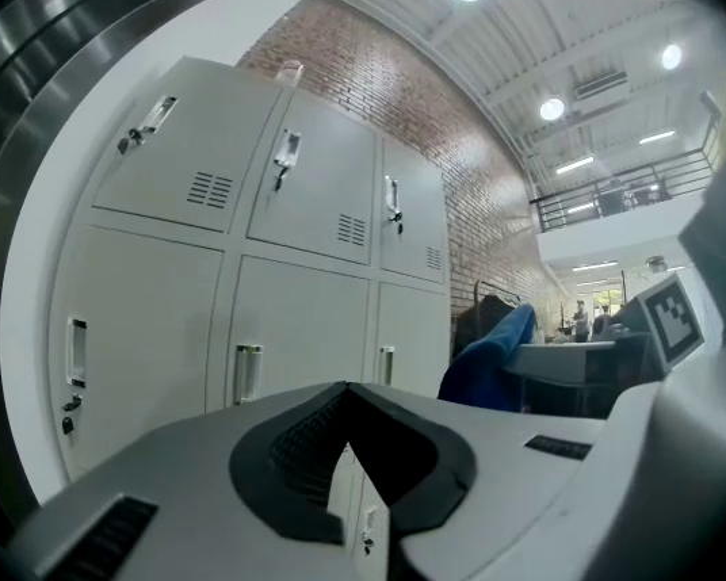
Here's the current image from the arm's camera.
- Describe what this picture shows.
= A wide-angle view from a gripper shows metal lockers, a brick wall and a large indoor space with a railed upper level.
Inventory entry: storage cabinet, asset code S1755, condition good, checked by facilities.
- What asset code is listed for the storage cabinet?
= S1755
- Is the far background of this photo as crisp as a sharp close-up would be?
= No, the far background looks soft and hazy.
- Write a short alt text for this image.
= Fisheye view past gripper jaws toward a bank of lockers in a bright, high-ceilinged room.
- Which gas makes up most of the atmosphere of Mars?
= Carbon dioxide
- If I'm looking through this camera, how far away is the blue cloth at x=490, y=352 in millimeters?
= 135
